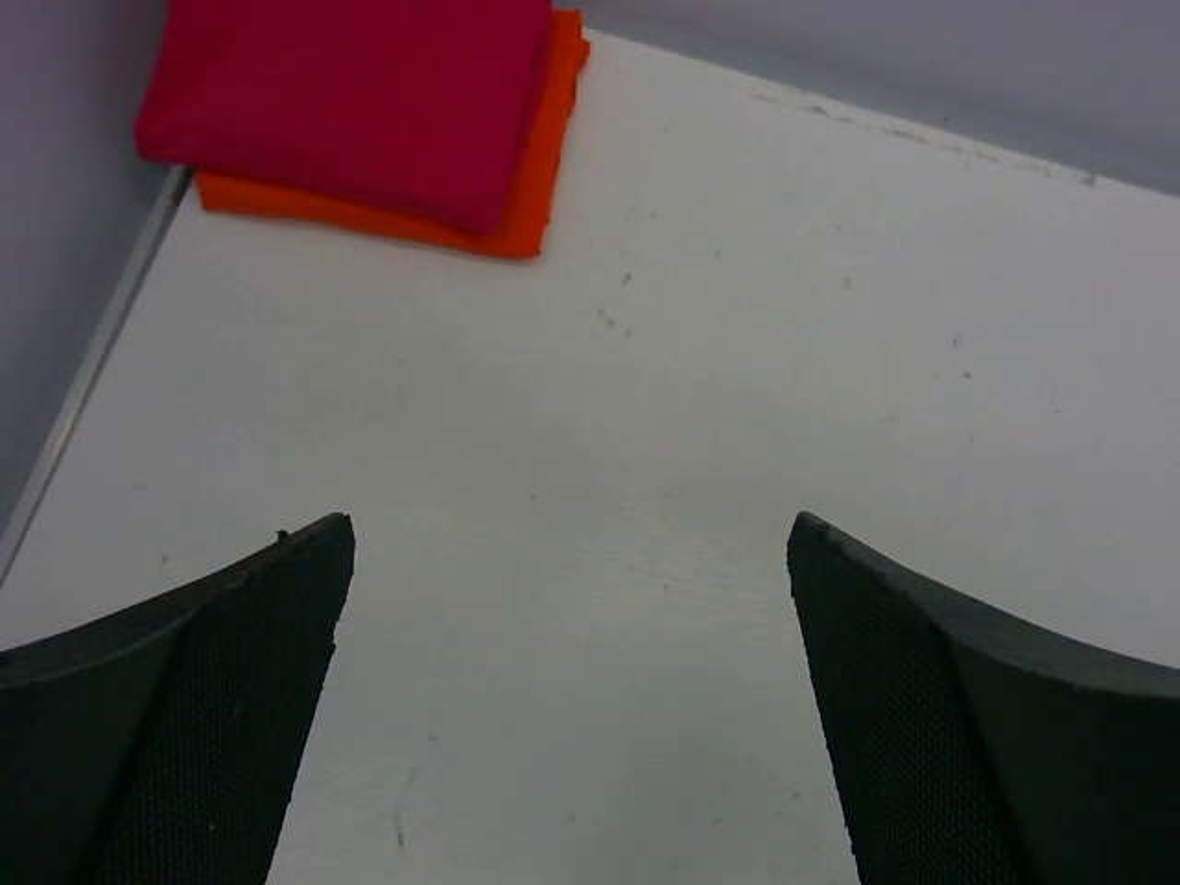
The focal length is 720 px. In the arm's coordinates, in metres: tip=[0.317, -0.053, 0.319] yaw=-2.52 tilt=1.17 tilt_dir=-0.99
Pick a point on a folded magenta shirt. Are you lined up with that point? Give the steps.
Folded magenta shirt: at (353, 83)
Spot straight below the gripper: (530, 651)
Error right in the picture: about -0.127 m
Error up in the picture: about 0.343 m
Picture right, in the arm's axes = (cos(yaw), sin(yaw)) = (cos(-2.52), sin(-2.52)) = (-0.813, -0.582)
Picture up, in the arm's axes = (-sin(yaw), cos(yaw)) = (0.582, -0.813)
Move = error right * picture right + error up * picture up = -0.127 * (-0.813, -0.582) + 0.343 * (0.582, -0.813) = (0.303, -0.205) m
Goal = tip + move = (0.317, -0.053) + (0.303, -0.205) = (0.620, -0.258) m
Length of the move = sqrt(0.303^2 + (-0.205)^2) = 0.366 m
Lined up (within 0.02 m)? 0.366 >= 0.02, so no
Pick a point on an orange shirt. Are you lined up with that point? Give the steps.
Orange shirt: at (537, 205)
Spot straight below the gripper: (530, 651)
Error right in the picture: about -0.006 m
Error up in the picture: about 0.290 m
Picture right, in the arm's axes = (cos(yaw), sin(yaw)) = (cos(-2.52), sin(-2.52)) = (-0.813, -0.582)
Picture up, in the arm's axes = (-sin(yaw), cos(yaw)) = (0.582, -0.813)
Move = error right * picture right + error up * picture up = -0.006 * (-0.813, -0.582) + 0.290 * (0.582, -0.813) = (0.174, -0.232) m
Goal = tip + move = (0.317, -0.053) + (0.174, -0.232) = (0.491, -0.285) m
Length of the move = sqrt(0.174^2 + (-0.232)^2) = 0.290 m
Lined up (within 0.02 m)? 0.290 >= 0.02, so no
